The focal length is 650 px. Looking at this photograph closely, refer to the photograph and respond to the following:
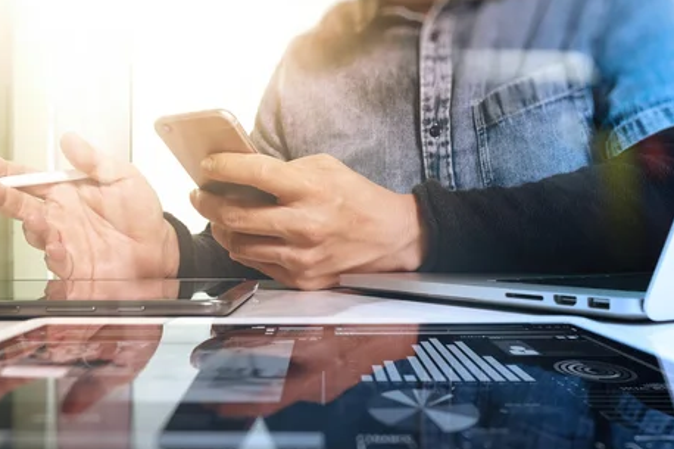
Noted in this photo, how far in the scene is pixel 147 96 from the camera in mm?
1082

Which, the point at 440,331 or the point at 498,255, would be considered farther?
the point at 498,255

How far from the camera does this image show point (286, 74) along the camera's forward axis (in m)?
1.09

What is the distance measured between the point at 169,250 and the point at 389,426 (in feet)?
2.62

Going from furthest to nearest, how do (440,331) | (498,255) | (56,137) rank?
(56,137), (498,255), (440,331)

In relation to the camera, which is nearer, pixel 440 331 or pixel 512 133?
pixel 440 331

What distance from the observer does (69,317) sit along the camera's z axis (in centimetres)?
52

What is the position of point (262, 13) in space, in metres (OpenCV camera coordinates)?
(-0.13, -0.35, 1.09)

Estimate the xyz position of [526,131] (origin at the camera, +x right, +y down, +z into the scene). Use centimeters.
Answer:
(31, -15, 107)

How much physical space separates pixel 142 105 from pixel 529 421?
956mm

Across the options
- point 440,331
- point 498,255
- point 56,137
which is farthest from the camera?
point 56,137

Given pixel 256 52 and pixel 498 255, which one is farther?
pixel 256 52

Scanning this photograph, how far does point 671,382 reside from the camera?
1.09ft

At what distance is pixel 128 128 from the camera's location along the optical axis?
106 centimetres

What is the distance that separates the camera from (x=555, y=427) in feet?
0.82

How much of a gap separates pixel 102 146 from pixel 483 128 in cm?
62

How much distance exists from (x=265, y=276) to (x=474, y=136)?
41 centimetres

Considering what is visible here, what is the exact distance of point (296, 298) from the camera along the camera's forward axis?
73 centimetres

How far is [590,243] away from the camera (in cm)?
93

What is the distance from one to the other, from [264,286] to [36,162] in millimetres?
464

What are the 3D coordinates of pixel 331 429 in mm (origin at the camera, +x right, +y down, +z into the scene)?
(-2, 76, 242)

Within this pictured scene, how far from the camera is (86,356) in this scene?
0.37 meters

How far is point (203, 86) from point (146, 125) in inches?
4.6
